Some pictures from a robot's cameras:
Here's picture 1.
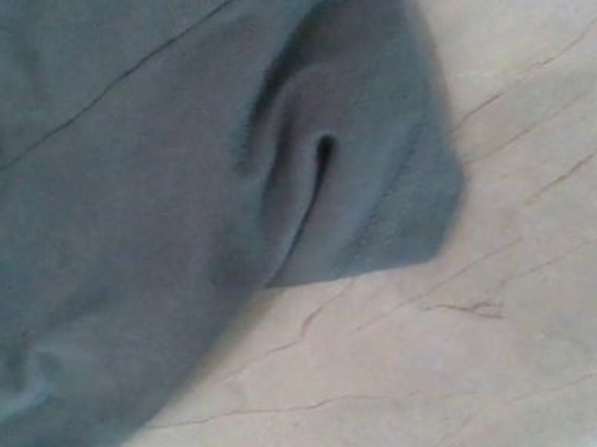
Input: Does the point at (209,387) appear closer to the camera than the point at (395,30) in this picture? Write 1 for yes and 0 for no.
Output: 0
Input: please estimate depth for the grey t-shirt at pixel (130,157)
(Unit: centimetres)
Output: Somewhere near 18.4 cm.
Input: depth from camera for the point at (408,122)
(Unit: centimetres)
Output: Roughly 16.0 cm.
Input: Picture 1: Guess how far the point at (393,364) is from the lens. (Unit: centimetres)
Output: Roughly 17.7 cm.
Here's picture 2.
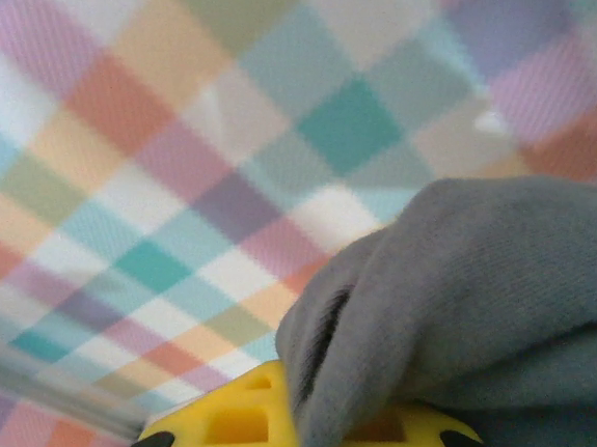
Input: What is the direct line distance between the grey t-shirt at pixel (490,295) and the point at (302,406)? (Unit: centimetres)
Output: Roughly 3.6 cm in a straight line.
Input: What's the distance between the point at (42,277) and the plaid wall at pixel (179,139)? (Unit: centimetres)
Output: That's roughly 35.3 cm.
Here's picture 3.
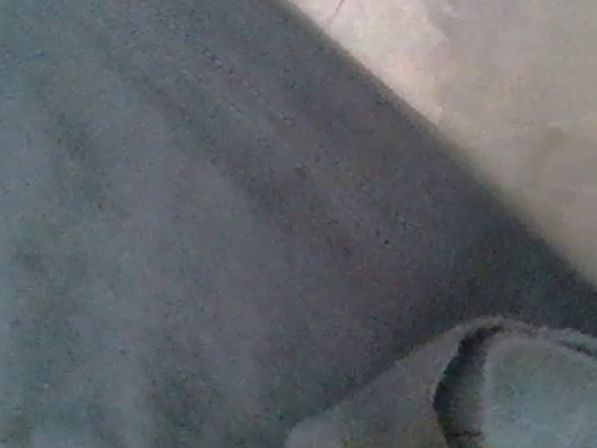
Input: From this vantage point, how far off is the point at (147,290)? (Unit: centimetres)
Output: The camera is 17.2 cm from the point at (147,290).
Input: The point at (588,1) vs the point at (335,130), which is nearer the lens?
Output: The point at (588,1) is closer to the camera.
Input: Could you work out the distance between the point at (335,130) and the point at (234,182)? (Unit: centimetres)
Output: Close to 2.5 cm.
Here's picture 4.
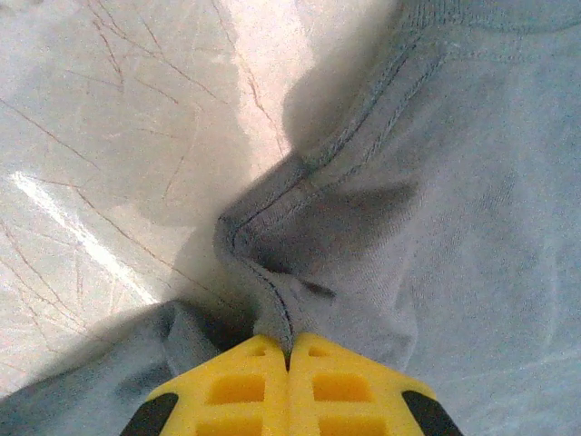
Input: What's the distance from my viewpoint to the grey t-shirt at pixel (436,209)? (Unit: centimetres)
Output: I'd estimate 12.9 cm.
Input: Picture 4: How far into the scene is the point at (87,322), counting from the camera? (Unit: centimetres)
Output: The point at (87,322) sits about 11.3 cm away.
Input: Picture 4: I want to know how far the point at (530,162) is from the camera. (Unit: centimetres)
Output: Around 13.6 cm.
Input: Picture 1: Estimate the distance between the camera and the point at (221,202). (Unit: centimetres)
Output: Depth: 17.7 cm.
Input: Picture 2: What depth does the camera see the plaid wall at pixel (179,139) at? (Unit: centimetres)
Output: 45.6 cm from the camera.
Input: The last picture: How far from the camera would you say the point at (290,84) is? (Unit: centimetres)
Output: About 9.5 cm from the camera.
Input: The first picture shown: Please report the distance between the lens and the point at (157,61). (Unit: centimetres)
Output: Estimated at 17.7 cm.
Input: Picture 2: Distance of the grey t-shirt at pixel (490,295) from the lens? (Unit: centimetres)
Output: Somewhere near 6.6 cm.
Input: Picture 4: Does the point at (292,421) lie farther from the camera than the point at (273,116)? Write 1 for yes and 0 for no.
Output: 0
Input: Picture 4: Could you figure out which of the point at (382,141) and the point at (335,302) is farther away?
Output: That's the point at (335,302).
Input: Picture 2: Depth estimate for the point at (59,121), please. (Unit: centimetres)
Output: Roughly 44.6 cm.
